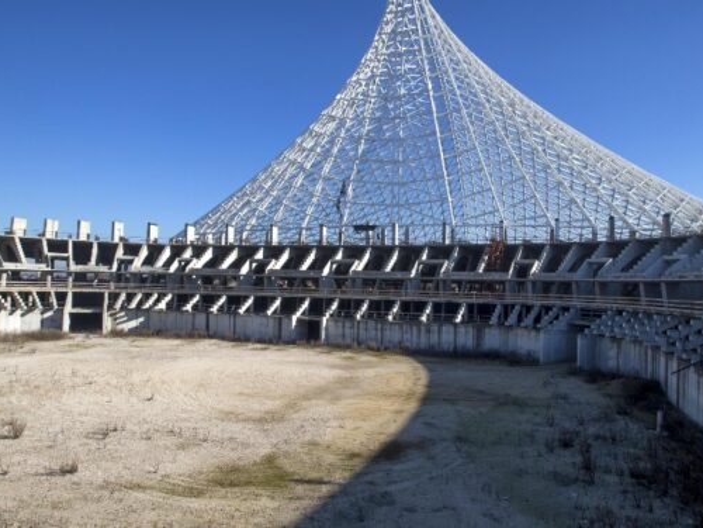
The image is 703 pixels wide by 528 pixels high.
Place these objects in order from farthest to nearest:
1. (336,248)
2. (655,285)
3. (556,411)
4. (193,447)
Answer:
(336,248) → (655,285) → (556,411) → (193,447)

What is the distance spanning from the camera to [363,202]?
210 ft

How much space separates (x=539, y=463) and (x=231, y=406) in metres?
12.8

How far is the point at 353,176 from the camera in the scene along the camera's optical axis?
6508cm

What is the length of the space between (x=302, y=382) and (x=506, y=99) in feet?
140

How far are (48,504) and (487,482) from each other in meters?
10.4

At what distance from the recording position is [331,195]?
65140 millimetres

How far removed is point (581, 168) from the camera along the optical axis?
2245 inches

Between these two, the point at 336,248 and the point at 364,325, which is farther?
the point at 336,248

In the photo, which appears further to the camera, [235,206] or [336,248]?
[235,206]

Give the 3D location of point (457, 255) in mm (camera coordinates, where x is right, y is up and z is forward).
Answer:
(8696, 696, 51576)

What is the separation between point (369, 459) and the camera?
59.1 ft

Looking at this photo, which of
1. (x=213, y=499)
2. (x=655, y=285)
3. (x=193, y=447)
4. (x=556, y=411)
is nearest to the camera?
(x=213, y=499)

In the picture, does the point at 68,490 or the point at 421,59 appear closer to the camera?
the point at 68,490

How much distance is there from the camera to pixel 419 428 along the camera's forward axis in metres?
21.6

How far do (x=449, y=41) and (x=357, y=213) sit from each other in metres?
23.3

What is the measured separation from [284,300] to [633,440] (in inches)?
1592

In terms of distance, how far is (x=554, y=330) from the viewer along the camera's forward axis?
129 feet

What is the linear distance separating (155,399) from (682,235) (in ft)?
106

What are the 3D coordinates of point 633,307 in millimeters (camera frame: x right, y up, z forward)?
(15957, -2462, 35195)

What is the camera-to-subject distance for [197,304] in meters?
58.2

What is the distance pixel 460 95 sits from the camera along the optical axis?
213 feet

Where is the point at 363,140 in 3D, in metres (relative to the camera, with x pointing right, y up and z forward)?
(1.31, 13.09, 67.27)
